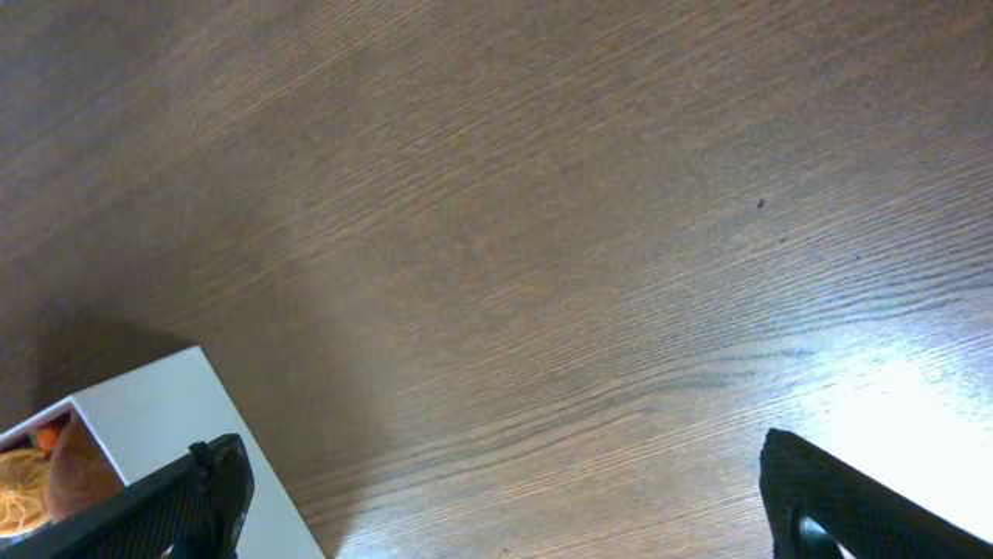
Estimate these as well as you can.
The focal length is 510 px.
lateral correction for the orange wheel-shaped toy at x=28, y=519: left
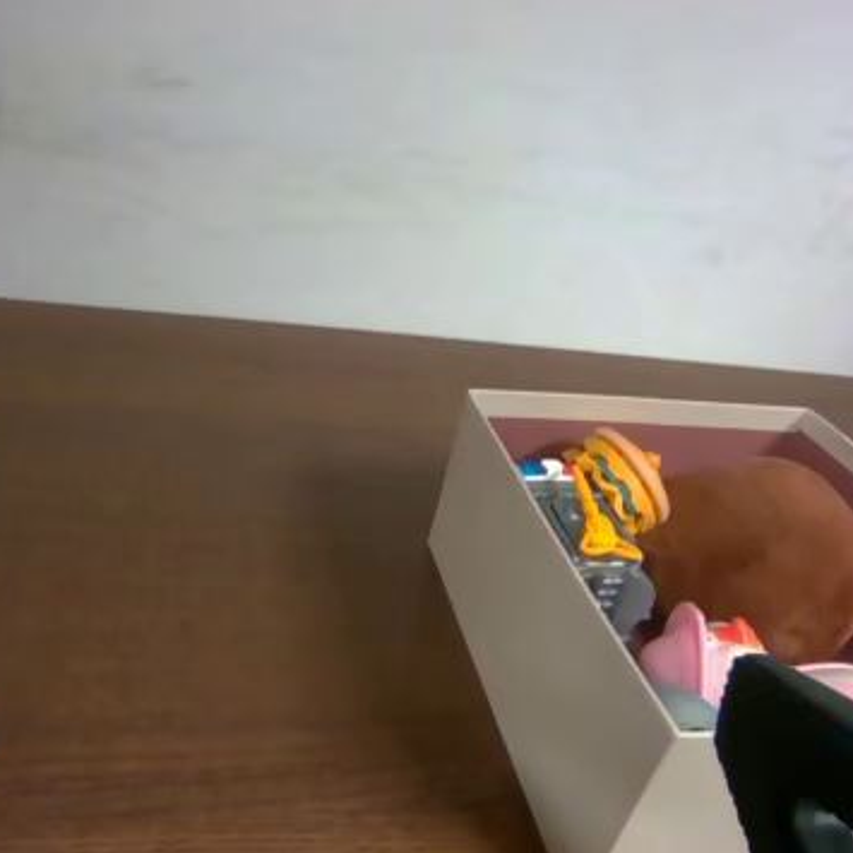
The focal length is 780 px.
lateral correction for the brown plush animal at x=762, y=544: right
